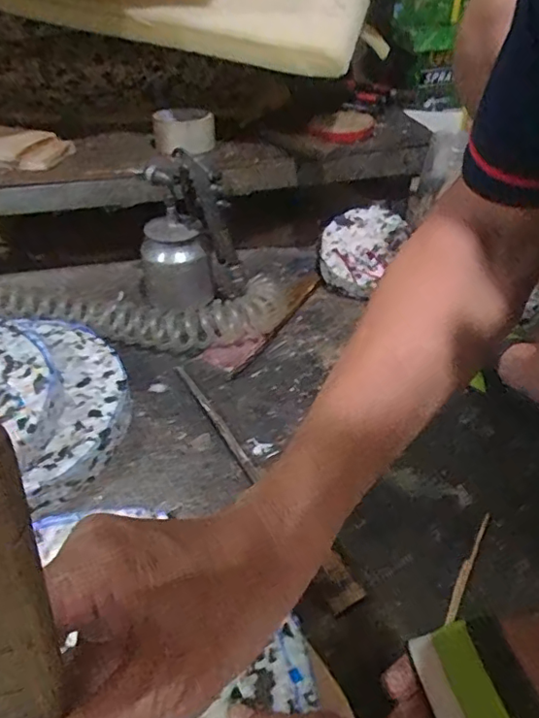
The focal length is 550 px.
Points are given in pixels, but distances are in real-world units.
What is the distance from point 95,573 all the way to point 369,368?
15.6cm

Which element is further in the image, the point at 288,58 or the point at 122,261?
the point at 122,261

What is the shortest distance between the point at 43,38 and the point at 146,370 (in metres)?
0.527

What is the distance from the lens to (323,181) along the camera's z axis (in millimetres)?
851

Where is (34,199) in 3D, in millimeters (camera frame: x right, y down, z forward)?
(-330, -225, 777)

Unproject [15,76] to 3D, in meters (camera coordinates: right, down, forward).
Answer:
(-0.399, -0.444, 0.864)

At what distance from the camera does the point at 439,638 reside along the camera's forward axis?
1.404 feet

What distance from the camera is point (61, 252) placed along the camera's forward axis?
947 mm

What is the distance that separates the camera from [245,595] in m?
0.206

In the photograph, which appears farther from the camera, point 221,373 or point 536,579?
point 221,373

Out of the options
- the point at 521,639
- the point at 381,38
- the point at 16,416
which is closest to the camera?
the point at 521,639

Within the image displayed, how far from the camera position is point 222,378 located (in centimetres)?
72.2

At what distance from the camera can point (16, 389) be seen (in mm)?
598

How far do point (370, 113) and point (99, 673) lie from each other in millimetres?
930

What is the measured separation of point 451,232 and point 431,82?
0.892 m

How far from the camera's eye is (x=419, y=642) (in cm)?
43.2

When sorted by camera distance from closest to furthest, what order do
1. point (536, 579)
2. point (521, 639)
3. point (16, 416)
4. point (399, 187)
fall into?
point (521, 639) < point (536, 579) < point (16, 416) < point (399, 187)

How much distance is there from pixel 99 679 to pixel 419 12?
118.1 centimetres

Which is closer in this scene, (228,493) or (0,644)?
(0,644)

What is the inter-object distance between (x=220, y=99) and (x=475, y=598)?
2.678ft

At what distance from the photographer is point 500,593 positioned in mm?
500

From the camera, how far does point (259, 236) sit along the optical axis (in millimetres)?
978

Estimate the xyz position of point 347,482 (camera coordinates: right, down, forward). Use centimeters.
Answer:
(3.5, 5.5, 24.7)
